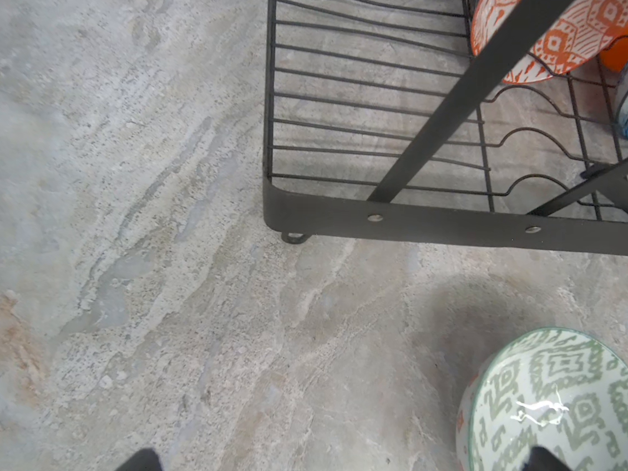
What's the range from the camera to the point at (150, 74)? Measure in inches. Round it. The point at (150, 74) sits about 10 inches away.
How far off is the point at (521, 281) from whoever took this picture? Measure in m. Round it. It's about 0.26 meters away.
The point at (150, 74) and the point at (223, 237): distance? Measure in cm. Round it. 11 centimeters or so.
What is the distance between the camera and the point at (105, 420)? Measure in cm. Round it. Looks like 20 centimeters.
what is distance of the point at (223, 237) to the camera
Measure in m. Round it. Roughly 0.23 meters from the viewpoint.
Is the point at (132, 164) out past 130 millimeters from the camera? Yes
